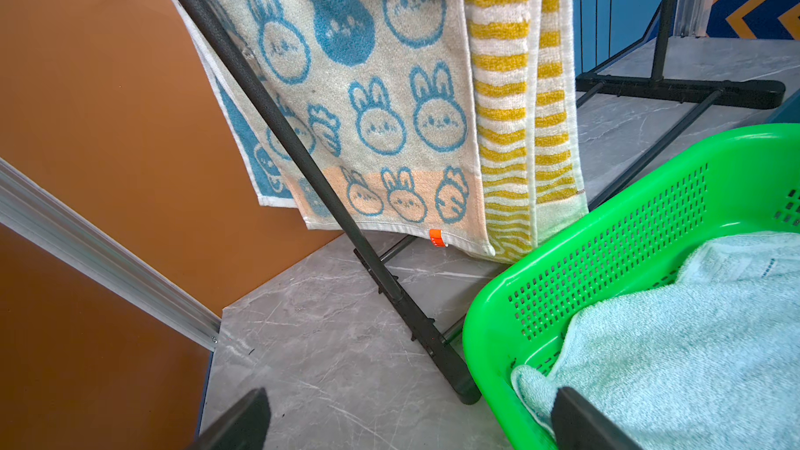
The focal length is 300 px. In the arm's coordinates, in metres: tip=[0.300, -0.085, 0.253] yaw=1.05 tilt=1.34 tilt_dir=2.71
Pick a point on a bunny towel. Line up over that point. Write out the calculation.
Bunny towel: pixel (402, 92)
Going straight down, the gripper lands: below the picture
Offset right in the picture ≈ 0.000 m
Offset up in the picture ≈ 0.226 m
Picture right, in the arm's axes = (cos(yaw), sin(yaw)) = (cos(1.05), sin(1.05)) = (0.498, 0.867)
Picture up, in the arm's axes = (-sin(yaw), cos(yaw)) = (-0.867, 0.498)
Move = offset right × picture right + offset up × picture up = 0.000 × (0.498, 0.867) + 0.226 × (-0.867, 0.498) = (-0.196, 0.113) m
Target = tip + move = (0.300, -0.085) + (-0.196, 0.113) = (0.104, 0.028) m
Length of the move = √((-0.196)² + 0.113²) = 0.226 m
Lined up before moving (within 0.02 m)? 0.226 ≥ 0.02, so no
